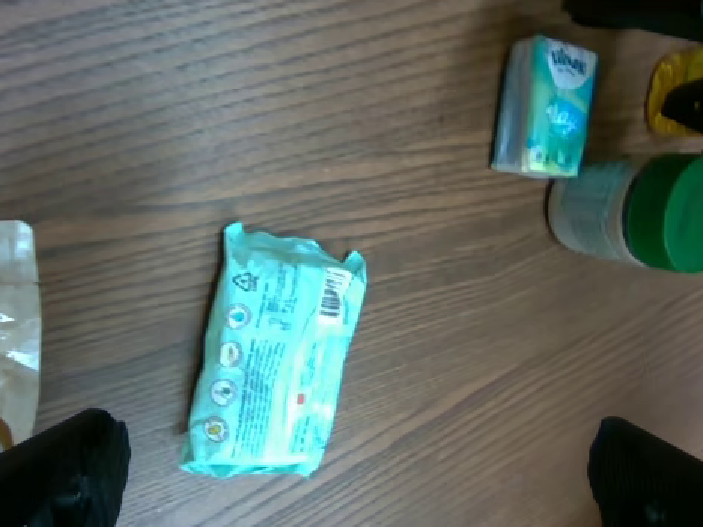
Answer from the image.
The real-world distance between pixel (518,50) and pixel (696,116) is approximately 0.10 meters.
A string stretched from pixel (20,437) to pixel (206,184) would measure 0.14 meters.
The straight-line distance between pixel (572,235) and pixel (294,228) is 0.18 meters.
